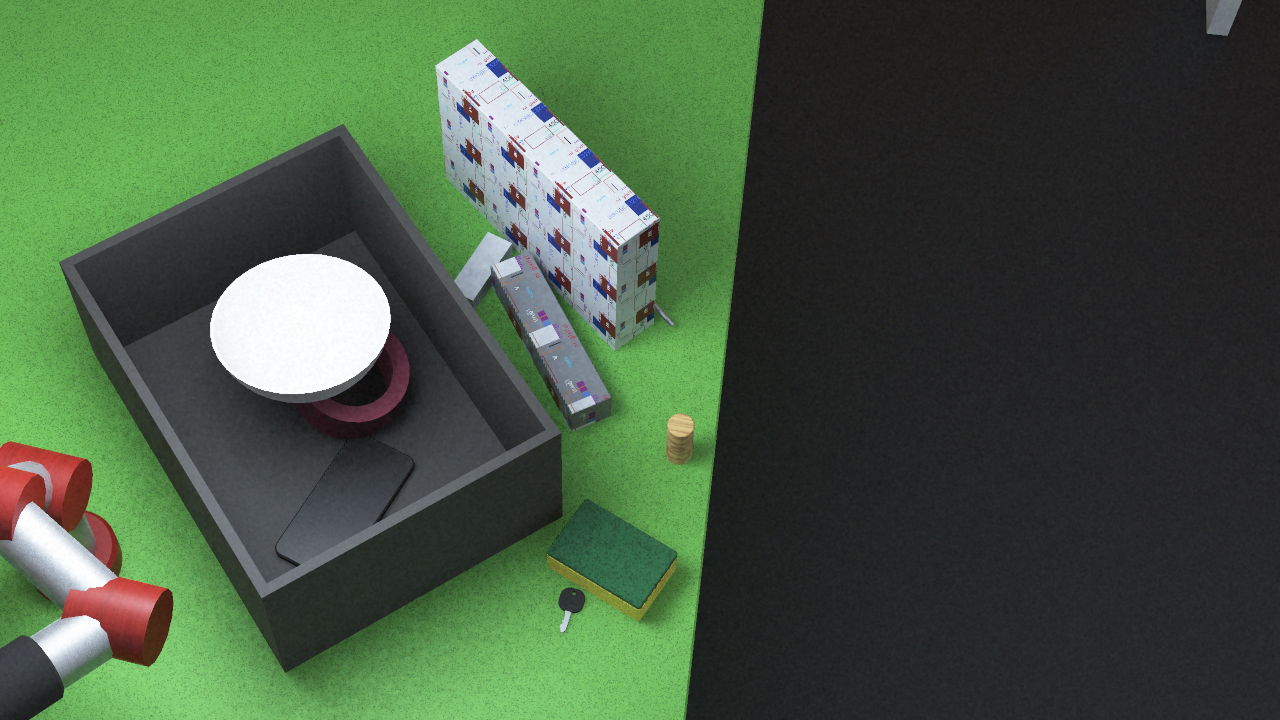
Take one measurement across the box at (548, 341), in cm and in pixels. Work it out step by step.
Real size ≈ 4.9 cm
Endpoints: (529, 352), (572, 329)
Size in pixels = √((572 − 529)² + (352 − 329)²) = 49 px
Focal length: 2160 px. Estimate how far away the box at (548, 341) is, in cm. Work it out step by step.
Distance from the camera = focal length × real size / size in pixels = 2160 × 4.9 / 49 = 216.0 cm
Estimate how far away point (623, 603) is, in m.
2.004
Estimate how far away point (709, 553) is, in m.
2.745
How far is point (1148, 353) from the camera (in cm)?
290.9
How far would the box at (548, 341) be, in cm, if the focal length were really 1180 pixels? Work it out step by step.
Distance from the camera = focal length × real size / size in pixels = 1180 × 4.9 / 49 = 118.0 cm
